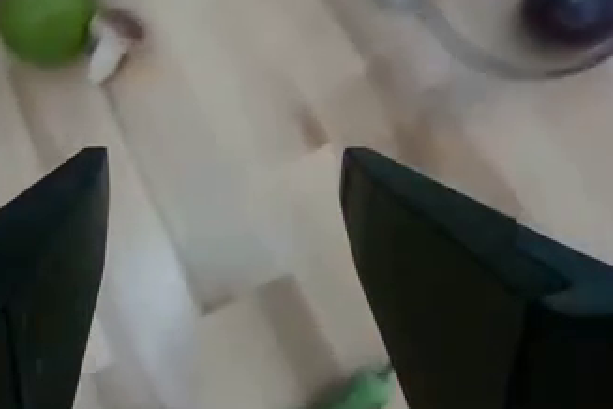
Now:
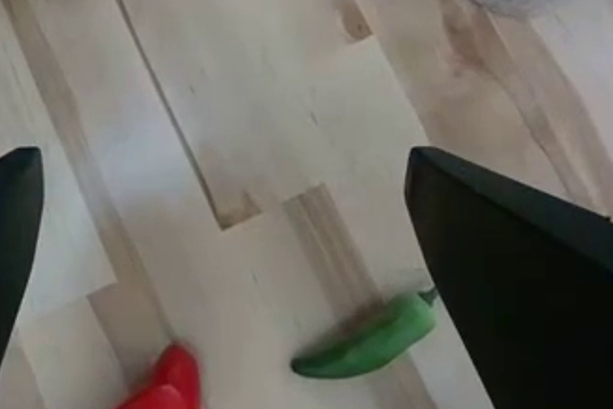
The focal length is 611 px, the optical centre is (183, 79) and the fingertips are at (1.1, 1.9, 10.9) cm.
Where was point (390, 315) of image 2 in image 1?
[350, 391]
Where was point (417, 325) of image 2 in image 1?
[372, 401]
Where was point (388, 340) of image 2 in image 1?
out of view
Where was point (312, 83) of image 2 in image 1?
[276, 185]
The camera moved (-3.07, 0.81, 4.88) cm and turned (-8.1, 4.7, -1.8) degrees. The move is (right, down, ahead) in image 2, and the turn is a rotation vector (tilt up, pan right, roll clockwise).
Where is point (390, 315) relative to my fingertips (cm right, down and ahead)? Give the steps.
Match in image 1: (350, 391)
Lens distortion: small
Corrected for the turn = (350, 391) rotated by (8.1, -4.7, 1.8) degrees = (281, 288)
Parallax in x = 281 - 390 = -109 px
Pixels from centre = 281 - 183 = 98 px
Depth = (focal length × move right - pixels from centre × move ahead) / parallax = (611 × (-3.07) - 98 × 4.88) / (-109) = (-1875.77 - 478.24) / (-109) = -2354.01 / (-109) = 21.6 cm
Right of the camera = (x - centre x) × depth / focal length = (390 - 183) × 21.6 / 611 = 7.3 cm
Down from the camera = (y - centre y) × depth / focal length = (315 - 79) × 21.6 / 611 = 8.3 cm
Offset = (right, down, depth) - fingertips = (7.3, 8.3, 21.6) - (1.1, 1.9, 10.9) = (6.2, 6.4, 10.7) cm
Between the fingers? no
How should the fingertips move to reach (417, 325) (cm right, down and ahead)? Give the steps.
Match in image 1: (372, 401)
Lens distortion: small
Corrected for the turn = (372, 401) rotated by (8.1, -4.7, 1.8) degrees = (301, 297)
Parallax in x = 301 - 417 = -116 px
Pixels from centre = 301 - 183 = 118 px
Depth = (focal length × move right - pixels from centre × move ahead) / parallax = (611 × (-3.07) - 118 × 4.88) / (-116) = (-1875.77 - 575.84) / (-116) = -2451.61 / (-116) = 21.1 cm
Right of the camera = (x - centre x) × depth / focal length = (417 - 183) × 21.1 / 611 = 8.1 cm
Down from the camera = (y - centre y) × depth / focal length = (325 - 79) × 21.1 / 611 = 8.5 cm
Offset = (right, down, depth) - fingertips = (8.1, 8.5, 21.1) - (1.1, 1.9, 10.9) = (7.0, 6.6, 10.2) cm
Between the fingers? no
